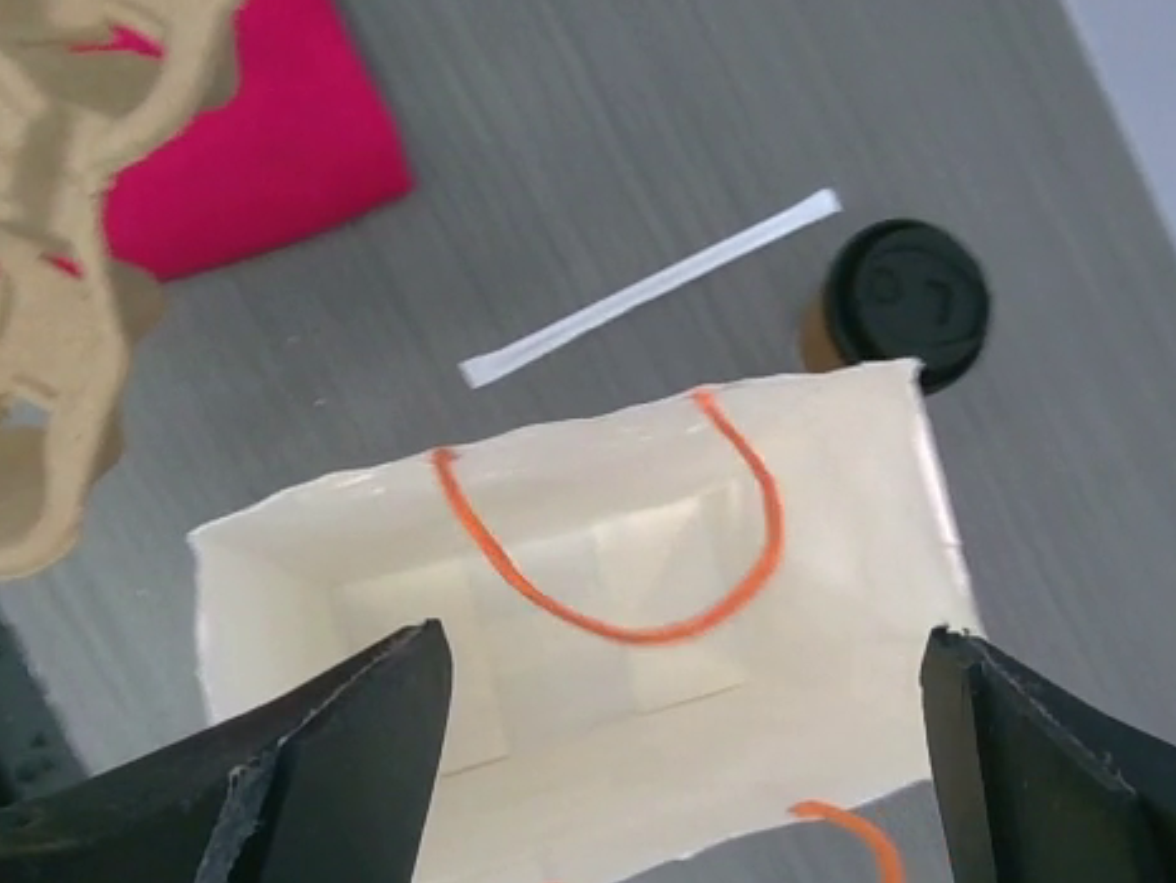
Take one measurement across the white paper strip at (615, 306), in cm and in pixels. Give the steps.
Actual size ≈ 24.4 cm
Opposite edges: (464, 378), (838, 200)
Size in pixels = sqrt((838 - 464)^2 + (378 - 200)^2) = 414 px
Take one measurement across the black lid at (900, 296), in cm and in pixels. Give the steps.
Actual size ≈ 8.2 cm
Opposite edges: (834, 269), (986, 332)
Size in pixels = sqrt((986 - 834)^2 + (332 - 269)^2) = 165 px
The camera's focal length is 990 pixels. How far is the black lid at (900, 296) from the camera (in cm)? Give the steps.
Depth = focal length * actual size / size in pixels = 990 * 8.2 / 165 = 49.2 cm
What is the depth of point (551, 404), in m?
0.537
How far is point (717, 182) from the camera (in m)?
0.570
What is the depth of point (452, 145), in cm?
53.2
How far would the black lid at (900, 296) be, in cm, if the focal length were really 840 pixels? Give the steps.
Depth = focal length * actual size / size in pixels = 840 * 8.2 / 165 = 41.7 cm
